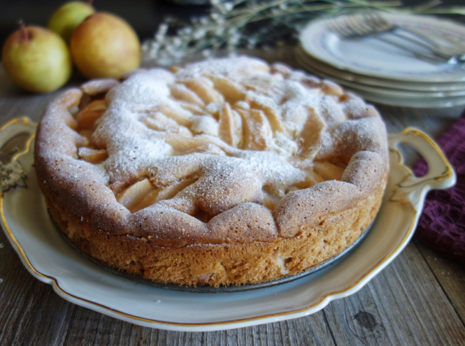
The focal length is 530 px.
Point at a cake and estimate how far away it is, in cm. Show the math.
Pixel: (213, 171)
Edge pixels: (37, 171), (386, 171)
Size in pixels = 386 − 37 = 349 px
Actual size ≈ 22.9 cm
Distance from the camera = focal length × actual size ÷ size in pixels = 530 × 22.9 ÷ 349 = 34.8 cm
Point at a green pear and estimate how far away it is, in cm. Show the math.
Pixel: (104, 46)
Edge pixels: (71, 37), (140, 56)
Size in pixels = √((140 − 71)² + (56 − 37)²) = 72 px
Actual size ≈ 7.7 cm
Distance from the camera = focal length × actual size ÷ size in pixels = 530 × 7.7 ÷ 72 = 56.7 cm
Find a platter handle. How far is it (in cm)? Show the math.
Pixel: (434, 163)
Edge pixels: (411, 127), (421, 203)
Size in pixels = √((421 − 411)² + (203 − 127)²) = 77 px
Actual size ≈ 5.6 cm
Distance from the camera = focal length × actual size ÷ size in pixels = 530 × 5.6 ÷ 77 = 38.5 cm
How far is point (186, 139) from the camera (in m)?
0.369
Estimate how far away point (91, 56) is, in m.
0.567
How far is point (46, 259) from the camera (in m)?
0.331
